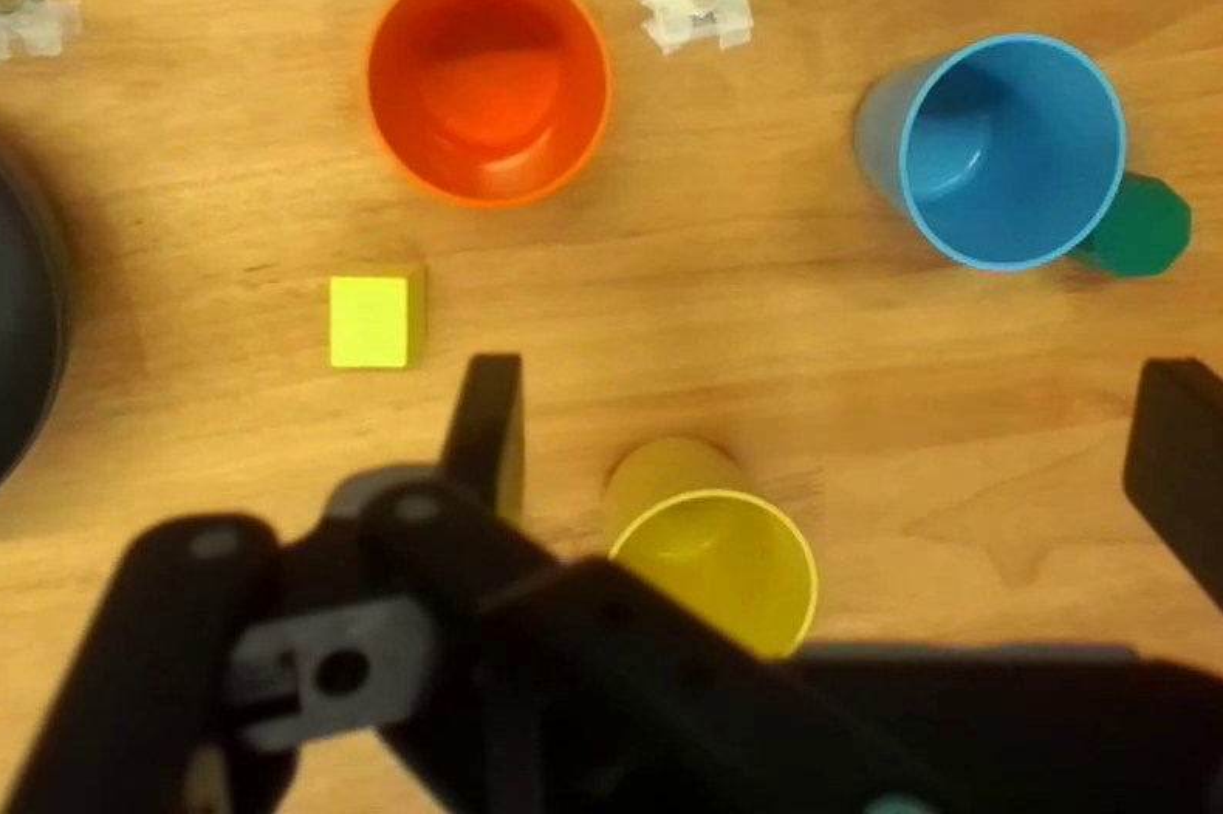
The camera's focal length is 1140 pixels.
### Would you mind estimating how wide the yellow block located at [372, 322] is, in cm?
4 cm.

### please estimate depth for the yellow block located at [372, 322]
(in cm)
42 cm.

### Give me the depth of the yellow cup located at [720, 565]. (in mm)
461 mm.

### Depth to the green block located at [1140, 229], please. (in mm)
433 mm.

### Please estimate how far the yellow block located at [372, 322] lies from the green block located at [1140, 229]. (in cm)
29 cm.

